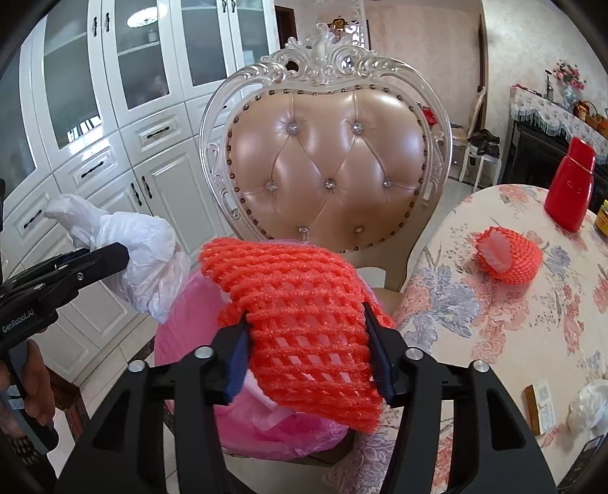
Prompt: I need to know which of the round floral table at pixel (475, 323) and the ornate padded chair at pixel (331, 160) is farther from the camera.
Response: The ornate padded chair.

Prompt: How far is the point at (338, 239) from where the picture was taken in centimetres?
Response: 54.6 centimetres.

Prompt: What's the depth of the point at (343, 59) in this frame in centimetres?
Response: 36.0 centimetres.

